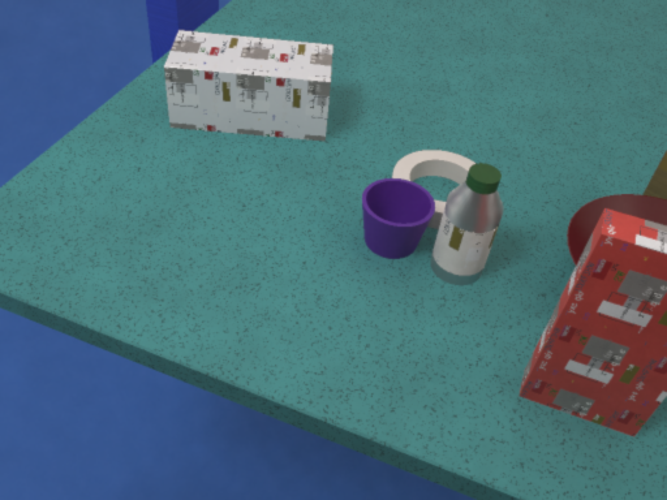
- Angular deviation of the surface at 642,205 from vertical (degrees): 43°
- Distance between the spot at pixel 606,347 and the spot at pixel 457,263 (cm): 18 cm
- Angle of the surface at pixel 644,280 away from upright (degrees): 0°
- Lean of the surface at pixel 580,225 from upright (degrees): 44°
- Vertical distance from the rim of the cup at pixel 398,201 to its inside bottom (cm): 5 cm
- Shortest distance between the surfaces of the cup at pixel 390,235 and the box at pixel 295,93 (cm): 15 cm
